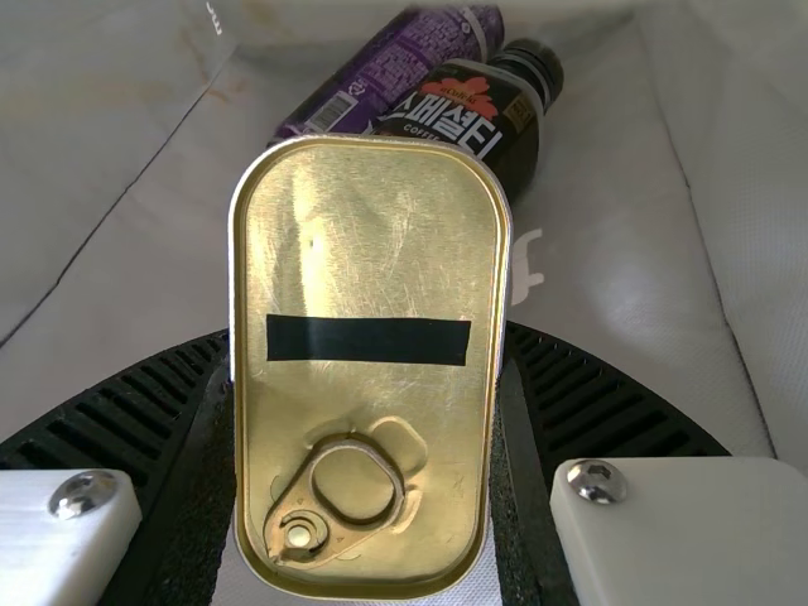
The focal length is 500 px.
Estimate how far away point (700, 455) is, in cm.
7.2
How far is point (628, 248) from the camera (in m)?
0.245
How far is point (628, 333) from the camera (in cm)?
22.4
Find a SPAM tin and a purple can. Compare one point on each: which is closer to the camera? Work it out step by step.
SPAM tin: at (368, 265), depth: about 9.7 cm
Purple can: at (360, 78), depth: about 25.2 cm
Comparison: 9.7 < 25.2
Answer: SPAM tin
